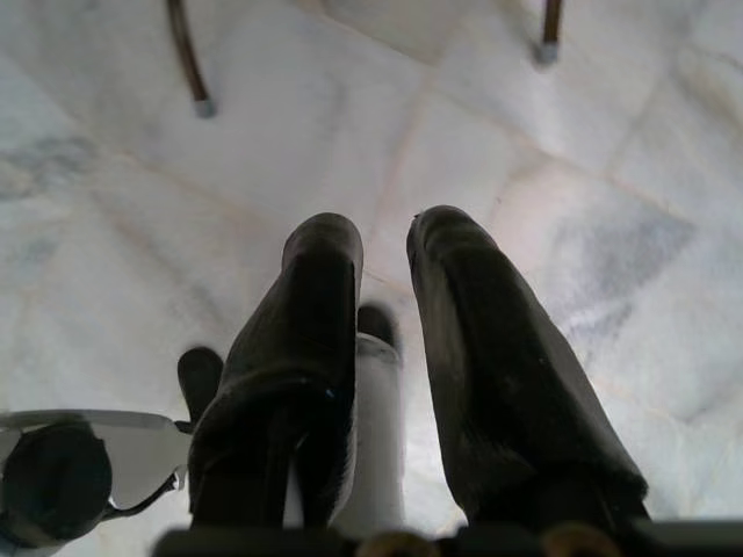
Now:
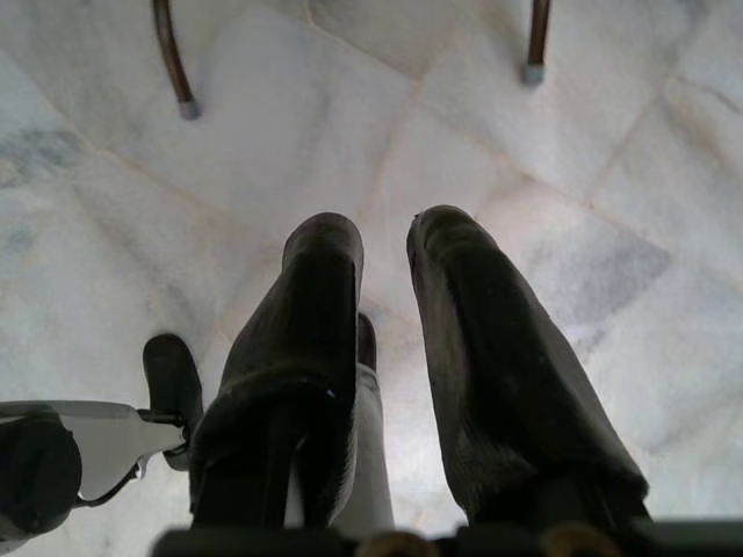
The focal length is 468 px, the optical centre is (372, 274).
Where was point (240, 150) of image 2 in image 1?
[258, 145]
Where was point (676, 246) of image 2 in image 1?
[699, 216]
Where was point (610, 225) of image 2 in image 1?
[632, 199]
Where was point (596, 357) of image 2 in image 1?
[626, 330]
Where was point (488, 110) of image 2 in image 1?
[504, 92]
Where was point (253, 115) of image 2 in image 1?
[269, 110]
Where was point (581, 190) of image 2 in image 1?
[601, 166]
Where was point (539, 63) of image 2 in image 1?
[553, 40]
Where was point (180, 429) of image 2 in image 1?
hidden
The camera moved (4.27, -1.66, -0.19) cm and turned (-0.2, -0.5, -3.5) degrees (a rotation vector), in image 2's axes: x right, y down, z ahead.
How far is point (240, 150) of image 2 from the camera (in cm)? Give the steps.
Same point in image 1: (258, 145)
Lens distortion: small
With the camera's turn undone = (258, 145) rotated by (0.2, 0.5, 3.5) degrees = (270, 137)
Shift in x = 270 - 240 = 30 px
Pixels from centre = 270 - 372 = -102 px
Depth = (focal length * move right - pixels from centre * move ahead) / shift = (468 * 4.27 - (-102) * (-0.19)) / 30 = (1998.36 - 19.38) / 30 = 1978.98 / 30 = 66.0 cm
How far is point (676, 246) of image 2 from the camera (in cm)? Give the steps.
Same point in image 1: (699, 216)
Lens distortion: small
With the camera's turn undone = (699, 216) rotated by (0.2, 0.5, 3.5) degrees = (708, 234)
Shift in x = 708 - 676 = 32 px
Pixels from centre = 708 - 372 = 336 px
Depth = (focal length * move right - pixels from centre * move ahead) / shift = (468 * 4.27 - 336 * (-0.19)) / 32 = (1998.36 - (-63.84)) / 32 = 2062.2 / 32 = 64.4 cm
